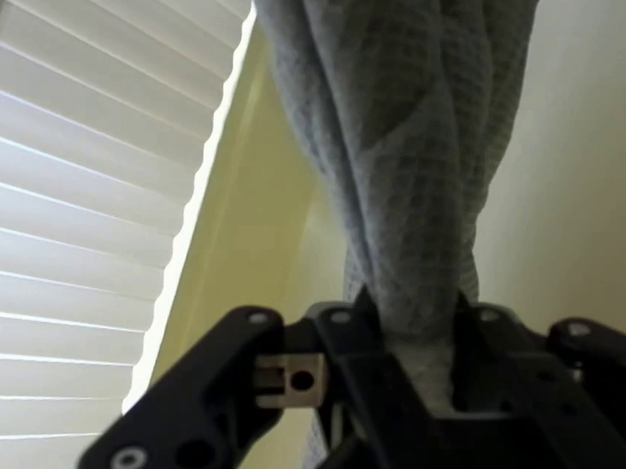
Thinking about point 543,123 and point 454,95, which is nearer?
point 454,95

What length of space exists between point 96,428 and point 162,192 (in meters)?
0.145

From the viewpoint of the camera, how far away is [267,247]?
0.385m

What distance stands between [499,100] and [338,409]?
8.5cm

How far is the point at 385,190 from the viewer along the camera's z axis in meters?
0.118

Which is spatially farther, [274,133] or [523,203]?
[274,133]

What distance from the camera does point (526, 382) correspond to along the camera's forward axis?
0.096 m

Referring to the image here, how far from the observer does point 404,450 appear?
0.077 metres

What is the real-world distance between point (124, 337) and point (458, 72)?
0.871 feet

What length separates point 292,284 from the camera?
0.403 m

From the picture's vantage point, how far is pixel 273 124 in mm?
374

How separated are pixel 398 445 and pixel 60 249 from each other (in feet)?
0.838

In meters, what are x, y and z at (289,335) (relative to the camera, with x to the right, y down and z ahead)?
(-0.005, 0.022, 0.117)

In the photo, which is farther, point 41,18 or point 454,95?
point 41,18

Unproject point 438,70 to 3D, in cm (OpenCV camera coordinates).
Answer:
(2.7, -3.5, 11.8)

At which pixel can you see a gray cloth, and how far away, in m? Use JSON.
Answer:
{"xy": [407, 151], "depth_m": 0.116}

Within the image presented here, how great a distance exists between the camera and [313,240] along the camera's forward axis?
1.326ft

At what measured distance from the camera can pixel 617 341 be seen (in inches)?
4.66
